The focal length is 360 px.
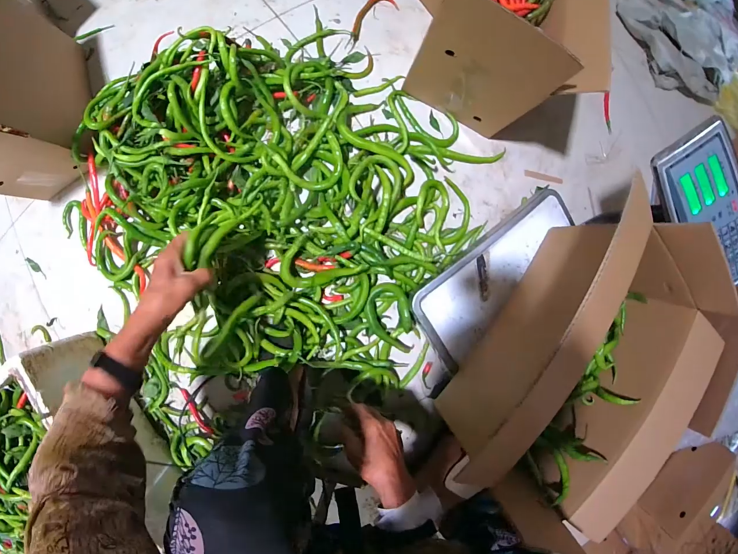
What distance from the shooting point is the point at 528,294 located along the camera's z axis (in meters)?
0.50

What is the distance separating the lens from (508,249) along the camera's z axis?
0.56 meters

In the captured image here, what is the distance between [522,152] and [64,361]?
946mm

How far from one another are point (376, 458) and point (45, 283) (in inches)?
30.62

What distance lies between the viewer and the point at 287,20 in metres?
0.57

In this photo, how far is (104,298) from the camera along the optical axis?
57.9cm

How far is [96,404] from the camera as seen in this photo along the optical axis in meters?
0.27

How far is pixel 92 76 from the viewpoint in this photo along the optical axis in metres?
0.54

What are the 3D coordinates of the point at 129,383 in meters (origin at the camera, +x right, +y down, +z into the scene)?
(-0.260, 0.123, 0.322)

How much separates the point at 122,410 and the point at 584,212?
86.4 cm

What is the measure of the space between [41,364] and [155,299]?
0.30m

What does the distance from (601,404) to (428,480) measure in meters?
0.42

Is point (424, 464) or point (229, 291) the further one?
point (424, 464)

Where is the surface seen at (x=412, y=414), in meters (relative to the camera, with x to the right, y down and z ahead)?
(0.094, 0.264, 0.659)

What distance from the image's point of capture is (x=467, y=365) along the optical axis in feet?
1.74

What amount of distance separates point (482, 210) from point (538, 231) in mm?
123

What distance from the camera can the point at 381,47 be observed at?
0.60 meters

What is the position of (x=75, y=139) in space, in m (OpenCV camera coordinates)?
(-0.496, -0.247, 0.433)

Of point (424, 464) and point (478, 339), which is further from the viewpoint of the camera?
point (424, 464)

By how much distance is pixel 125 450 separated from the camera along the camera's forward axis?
0.29m
